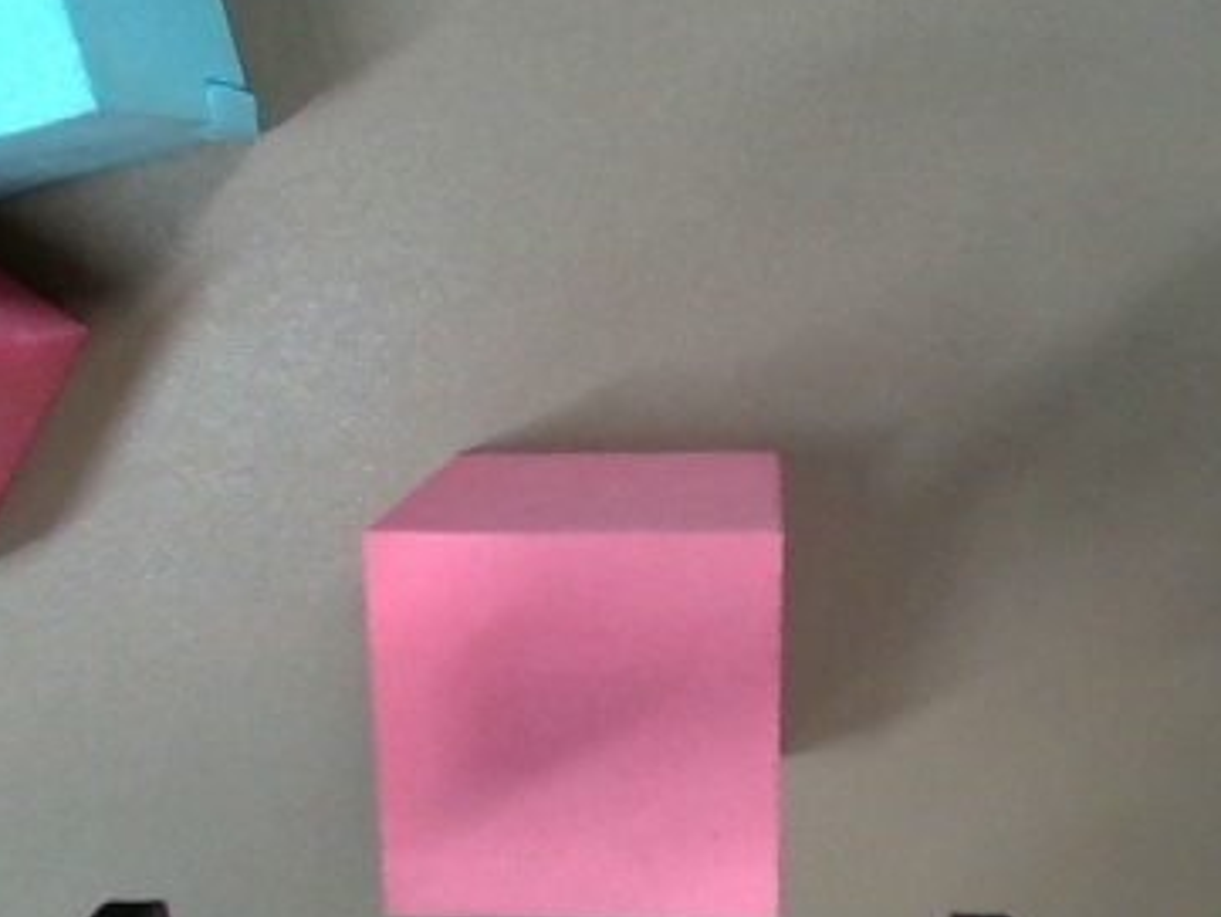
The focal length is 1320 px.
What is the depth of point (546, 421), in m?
0.24
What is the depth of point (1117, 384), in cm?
23.0
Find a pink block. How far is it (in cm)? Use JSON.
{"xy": [576, 678], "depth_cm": 18.8}
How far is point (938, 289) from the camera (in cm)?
22.9
